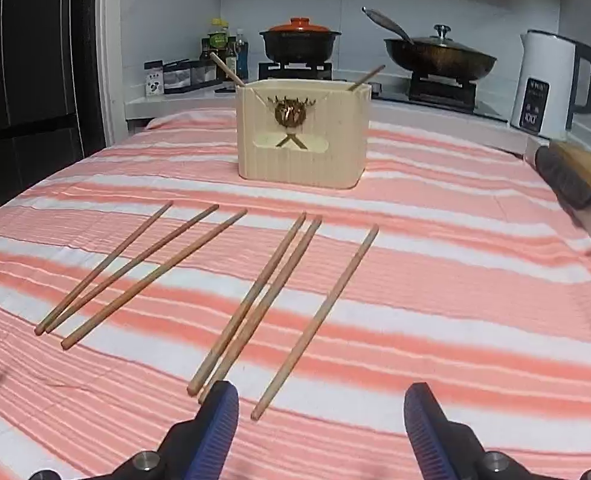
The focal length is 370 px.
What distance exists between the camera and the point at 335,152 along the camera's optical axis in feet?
1.433

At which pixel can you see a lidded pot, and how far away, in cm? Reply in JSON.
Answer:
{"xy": [300, 39], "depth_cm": 95.1}

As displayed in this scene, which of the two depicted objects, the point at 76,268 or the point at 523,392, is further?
the point at 76,268

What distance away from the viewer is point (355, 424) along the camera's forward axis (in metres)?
0.175

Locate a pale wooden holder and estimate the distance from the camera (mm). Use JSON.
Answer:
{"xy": [302, 138], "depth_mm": 439}

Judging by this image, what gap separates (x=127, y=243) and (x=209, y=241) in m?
0.086

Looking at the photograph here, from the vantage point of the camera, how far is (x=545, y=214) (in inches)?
15.69

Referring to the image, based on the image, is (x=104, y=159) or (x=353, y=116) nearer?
(x=353, y=116)

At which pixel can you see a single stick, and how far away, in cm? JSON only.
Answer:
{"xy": [317, 322], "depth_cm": 24.7}

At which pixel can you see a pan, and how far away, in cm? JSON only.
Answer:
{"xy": [441, 56], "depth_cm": 80.3}

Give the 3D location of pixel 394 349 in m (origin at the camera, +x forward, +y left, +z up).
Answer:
(0.224, -0.063, -0.069)

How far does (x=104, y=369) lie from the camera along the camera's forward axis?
0.205 meters

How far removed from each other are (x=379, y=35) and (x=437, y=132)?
26.46 inches

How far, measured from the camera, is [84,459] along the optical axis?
0.147 meters

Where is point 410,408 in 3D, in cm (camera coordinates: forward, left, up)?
(10.7, -3.7, -5.4)

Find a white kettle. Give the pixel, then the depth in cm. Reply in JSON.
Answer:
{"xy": [550, 83], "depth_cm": 58.9}

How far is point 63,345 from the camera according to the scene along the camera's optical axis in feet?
0.715

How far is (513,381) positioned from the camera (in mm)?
192

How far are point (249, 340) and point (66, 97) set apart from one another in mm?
1086

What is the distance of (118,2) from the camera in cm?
78.1

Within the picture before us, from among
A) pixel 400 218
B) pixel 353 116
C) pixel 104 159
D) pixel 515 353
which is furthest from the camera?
pixel 104 159

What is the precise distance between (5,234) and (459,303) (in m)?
0.532
